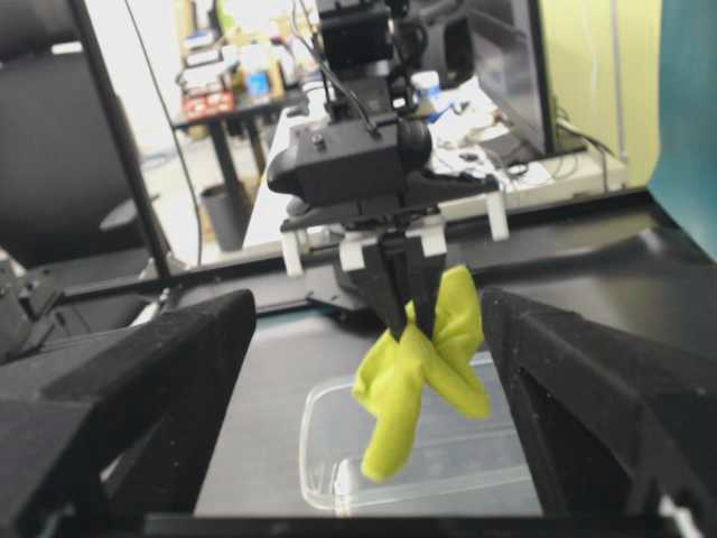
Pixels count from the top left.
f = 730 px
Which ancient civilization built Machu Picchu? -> The Inca
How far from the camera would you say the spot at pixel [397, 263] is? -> 47.5 cm
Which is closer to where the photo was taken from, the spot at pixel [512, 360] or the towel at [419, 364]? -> the spot at pixel [512, 360]
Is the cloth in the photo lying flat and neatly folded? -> No, it is bunched up and hanging from a gripper.
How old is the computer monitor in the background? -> The photo doesn't show how old the monitor is, so I can't tell.
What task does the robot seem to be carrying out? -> It seems to be moving a yellow cloth into or out of a clear plastic container.
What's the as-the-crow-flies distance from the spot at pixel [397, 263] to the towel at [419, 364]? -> 10.3 cm
